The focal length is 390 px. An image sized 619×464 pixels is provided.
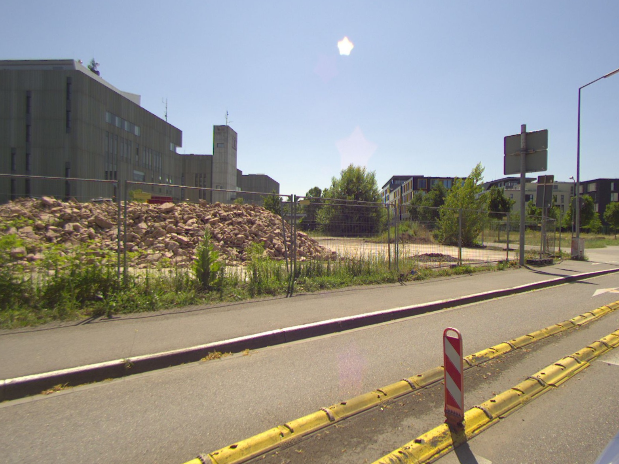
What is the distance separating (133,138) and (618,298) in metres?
82.3

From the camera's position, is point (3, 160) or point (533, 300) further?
point (3, 160)

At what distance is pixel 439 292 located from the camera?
8.61 m

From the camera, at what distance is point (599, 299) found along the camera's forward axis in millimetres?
8383

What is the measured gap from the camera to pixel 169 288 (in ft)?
23.0

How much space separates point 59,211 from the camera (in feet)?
51.9

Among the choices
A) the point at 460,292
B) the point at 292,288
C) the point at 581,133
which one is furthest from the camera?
the point at 581,133

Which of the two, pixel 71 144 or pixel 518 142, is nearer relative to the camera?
pixel 518 142

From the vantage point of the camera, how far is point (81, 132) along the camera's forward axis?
6245cm

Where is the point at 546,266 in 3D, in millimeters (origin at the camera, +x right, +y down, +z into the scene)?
(8712, 1237, 14130)

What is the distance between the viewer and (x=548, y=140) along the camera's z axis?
14.0m

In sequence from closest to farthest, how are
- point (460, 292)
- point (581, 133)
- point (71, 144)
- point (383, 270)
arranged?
point (460, 292) < point (383, 270) < point (581, 133) < point (71, 144)

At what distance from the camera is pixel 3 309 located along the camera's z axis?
5.64 metres

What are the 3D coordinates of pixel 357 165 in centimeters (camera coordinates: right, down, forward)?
(635, -835, 5108)

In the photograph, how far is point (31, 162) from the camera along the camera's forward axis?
62130mm

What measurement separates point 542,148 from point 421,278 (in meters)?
7.55

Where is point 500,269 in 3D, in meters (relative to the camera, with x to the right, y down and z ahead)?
(6.43, 1.23, 13.03)

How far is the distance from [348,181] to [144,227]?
117 ft

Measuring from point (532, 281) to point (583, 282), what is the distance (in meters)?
1.99

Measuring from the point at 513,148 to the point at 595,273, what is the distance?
5162 millimetres

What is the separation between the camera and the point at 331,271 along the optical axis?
9.47 m

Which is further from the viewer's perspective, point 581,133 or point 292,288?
point 581,133

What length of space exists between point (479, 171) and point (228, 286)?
92.7ft
